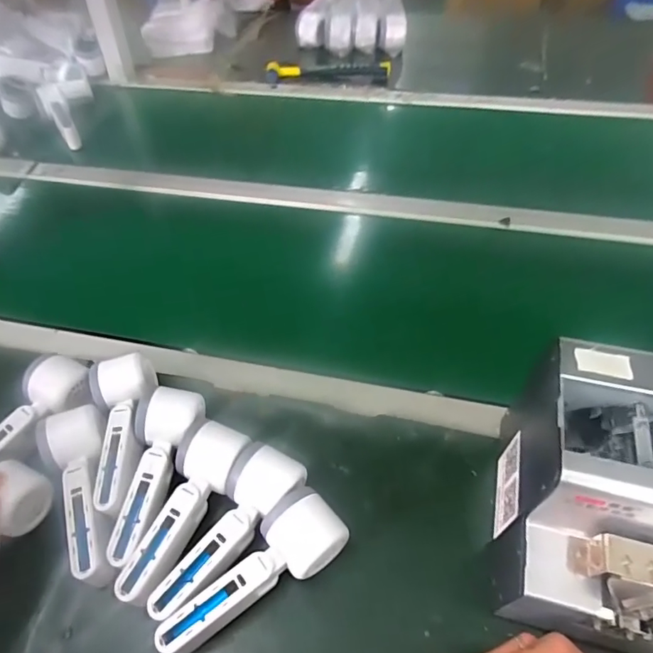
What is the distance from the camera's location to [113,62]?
1000mm

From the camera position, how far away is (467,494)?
17.91 inches

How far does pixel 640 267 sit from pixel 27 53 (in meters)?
1.126

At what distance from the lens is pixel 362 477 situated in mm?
455

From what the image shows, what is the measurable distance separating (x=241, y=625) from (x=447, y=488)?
0.221m

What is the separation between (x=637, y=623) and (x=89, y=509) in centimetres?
41.6

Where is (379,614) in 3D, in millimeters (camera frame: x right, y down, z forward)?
(42, 233, 377)

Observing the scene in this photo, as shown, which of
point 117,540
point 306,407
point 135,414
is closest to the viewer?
point 117,540

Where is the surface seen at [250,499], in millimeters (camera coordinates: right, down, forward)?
(-66, 150, 403)

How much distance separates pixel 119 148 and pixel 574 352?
1.058 metres

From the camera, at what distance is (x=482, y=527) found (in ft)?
1.422

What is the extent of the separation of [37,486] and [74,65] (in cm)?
90.2

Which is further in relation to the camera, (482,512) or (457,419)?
(457,419)

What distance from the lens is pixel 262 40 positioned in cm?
112.8

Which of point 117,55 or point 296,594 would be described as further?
point 117,55

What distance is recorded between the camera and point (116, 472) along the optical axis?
0.412 m

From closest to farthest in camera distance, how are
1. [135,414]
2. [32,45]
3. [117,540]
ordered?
[117,540], [135,414], [32,45]

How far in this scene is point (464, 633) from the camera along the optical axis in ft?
1.238

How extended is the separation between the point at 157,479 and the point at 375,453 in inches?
8.10

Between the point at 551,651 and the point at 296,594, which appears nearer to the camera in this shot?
the point at 551,651

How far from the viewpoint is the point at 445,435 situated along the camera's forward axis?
48.5 cm

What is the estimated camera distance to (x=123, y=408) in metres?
0.449

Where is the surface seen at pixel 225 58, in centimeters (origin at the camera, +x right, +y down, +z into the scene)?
(-22.2, -56.3, 109.1)
